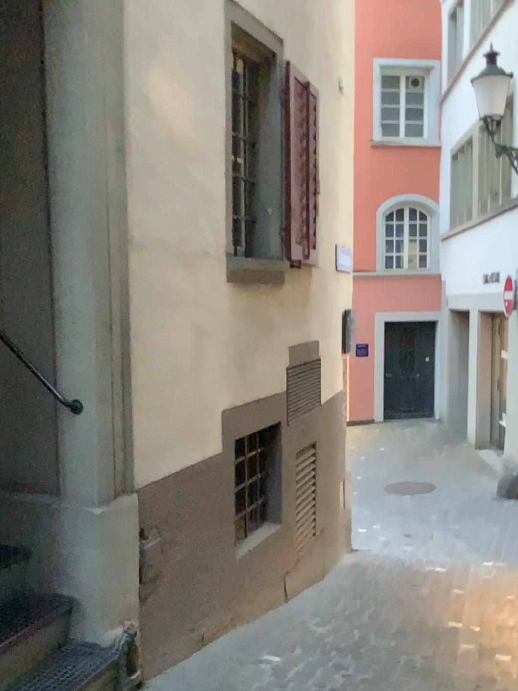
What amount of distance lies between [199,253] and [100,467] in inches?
53.5

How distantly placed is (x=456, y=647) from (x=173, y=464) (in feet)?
6.11

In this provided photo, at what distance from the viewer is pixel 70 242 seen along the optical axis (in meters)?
3.23

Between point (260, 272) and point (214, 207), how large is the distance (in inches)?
26.9

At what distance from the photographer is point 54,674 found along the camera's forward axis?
3052 millimetres

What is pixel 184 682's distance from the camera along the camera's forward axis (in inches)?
138

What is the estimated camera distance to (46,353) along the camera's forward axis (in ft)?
11.1

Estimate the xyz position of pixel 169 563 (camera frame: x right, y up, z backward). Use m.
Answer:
(-0.43, -1.04, -3.83)

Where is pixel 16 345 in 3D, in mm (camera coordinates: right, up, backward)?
(-1026, 0, -3416)

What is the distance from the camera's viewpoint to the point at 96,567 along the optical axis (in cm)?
329

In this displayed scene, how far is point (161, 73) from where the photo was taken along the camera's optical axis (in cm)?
374

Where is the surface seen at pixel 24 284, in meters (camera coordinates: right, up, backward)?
(-0.98, 0.26, -3.39)

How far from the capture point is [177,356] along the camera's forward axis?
391 cm

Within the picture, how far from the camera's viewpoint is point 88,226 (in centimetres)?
319

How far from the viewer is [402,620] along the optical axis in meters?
4.73
